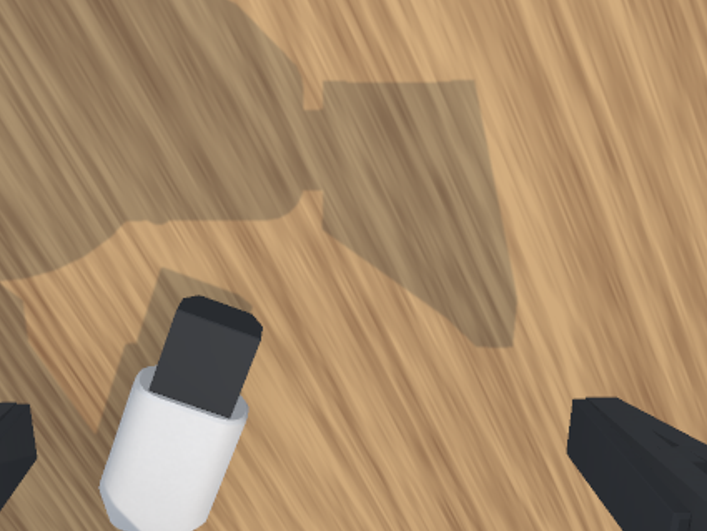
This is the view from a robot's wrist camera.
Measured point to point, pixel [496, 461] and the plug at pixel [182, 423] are 5.9 centimetres apart.
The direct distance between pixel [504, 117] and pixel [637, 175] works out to 2.4 centimetres.
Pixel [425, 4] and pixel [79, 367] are 8.4 centimetres apart.
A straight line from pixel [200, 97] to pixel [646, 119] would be 7.1 centimetres long.
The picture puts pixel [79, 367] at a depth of 11.7 centimetres.
